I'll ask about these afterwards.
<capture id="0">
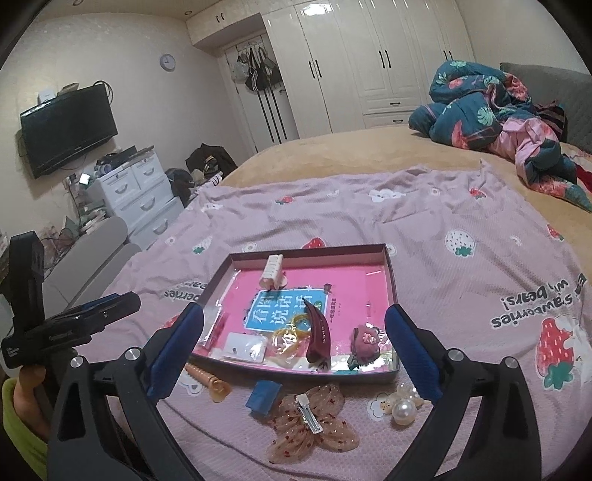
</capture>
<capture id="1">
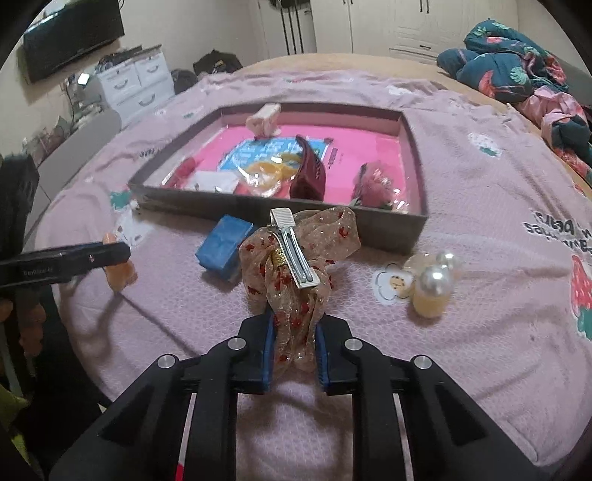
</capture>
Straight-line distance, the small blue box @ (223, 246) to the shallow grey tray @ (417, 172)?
17 cm
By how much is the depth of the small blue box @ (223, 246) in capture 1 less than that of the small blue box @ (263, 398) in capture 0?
5 cm
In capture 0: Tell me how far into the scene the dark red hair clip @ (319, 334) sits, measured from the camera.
27 cm
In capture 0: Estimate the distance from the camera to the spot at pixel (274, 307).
35 cm
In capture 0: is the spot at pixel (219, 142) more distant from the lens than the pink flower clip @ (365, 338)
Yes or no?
yes
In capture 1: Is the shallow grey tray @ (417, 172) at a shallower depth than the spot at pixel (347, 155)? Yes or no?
yes
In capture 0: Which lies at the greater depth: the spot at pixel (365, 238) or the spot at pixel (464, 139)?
the spot at pixel (464, 139)
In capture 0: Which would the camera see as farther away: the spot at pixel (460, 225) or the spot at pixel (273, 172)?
the spot at pixel (273, 172)
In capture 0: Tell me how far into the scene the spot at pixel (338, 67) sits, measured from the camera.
198 cm
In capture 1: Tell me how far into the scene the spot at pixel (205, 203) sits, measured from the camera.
18 cm
